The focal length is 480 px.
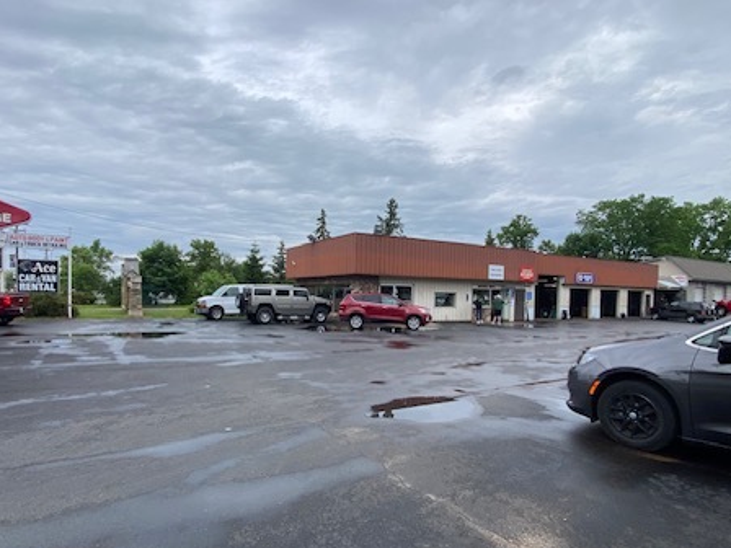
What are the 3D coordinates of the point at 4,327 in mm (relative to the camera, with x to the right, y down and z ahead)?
(-15429, 2313, 19840)

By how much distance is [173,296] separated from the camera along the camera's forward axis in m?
65.6

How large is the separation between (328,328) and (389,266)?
6.79m

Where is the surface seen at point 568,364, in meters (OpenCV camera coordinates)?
(5.06, 2.30, 11.97)

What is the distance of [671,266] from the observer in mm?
48616

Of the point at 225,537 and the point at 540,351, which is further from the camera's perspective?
the point at 540,351

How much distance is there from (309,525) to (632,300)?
4797cm

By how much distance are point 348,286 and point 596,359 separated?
2427cm

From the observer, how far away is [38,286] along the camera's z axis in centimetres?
2462

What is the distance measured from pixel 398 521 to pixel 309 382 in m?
5.47

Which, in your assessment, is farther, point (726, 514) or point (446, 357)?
point (446, 357)

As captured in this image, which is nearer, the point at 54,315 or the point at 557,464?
the point at 557,464

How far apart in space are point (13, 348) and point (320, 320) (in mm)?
14583

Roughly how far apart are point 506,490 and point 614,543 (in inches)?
36.8

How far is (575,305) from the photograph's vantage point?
40.3 meters

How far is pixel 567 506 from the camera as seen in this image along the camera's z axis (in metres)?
3.67

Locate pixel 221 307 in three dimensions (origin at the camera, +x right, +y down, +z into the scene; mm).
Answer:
(-8190, 1980, 26793)

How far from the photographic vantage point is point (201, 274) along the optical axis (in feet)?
236

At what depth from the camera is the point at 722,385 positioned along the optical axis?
14.6ft

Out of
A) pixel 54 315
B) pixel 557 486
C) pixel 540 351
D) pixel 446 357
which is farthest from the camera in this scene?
pixel 54 315

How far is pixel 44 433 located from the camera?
17.4ft

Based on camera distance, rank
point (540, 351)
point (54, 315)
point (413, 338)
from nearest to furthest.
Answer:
point (540, 351), point (413, 338), point (54, 315)

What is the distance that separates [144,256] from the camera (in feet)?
217
